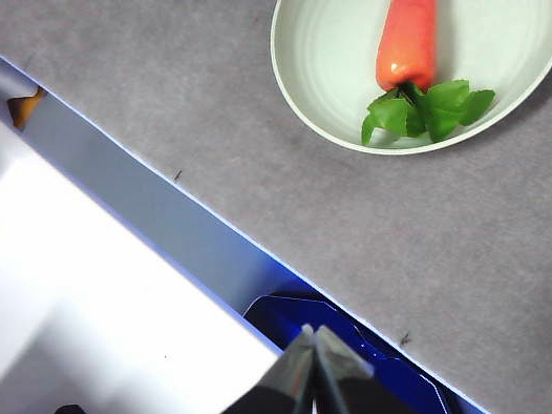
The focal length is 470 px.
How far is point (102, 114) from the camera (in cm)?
42.1
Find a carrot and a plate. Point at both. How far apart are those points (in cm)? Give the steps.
Carrot: pixel (406, 52), depth ≈ 29.7 cm
Plate: pixel (500, 44), depth ≈ 31.8 cm
Difference in the image plane ≈ 6.8 cm
Depth difference = 31.8 - 29.7 = 2.1 cm
Distance = √(difference in the image plane² + depth difference²) = √(6.8² + 2.1²) = 7.1 cm
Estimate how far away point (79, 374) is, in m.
0.382
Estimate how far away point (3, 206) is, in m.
0.443
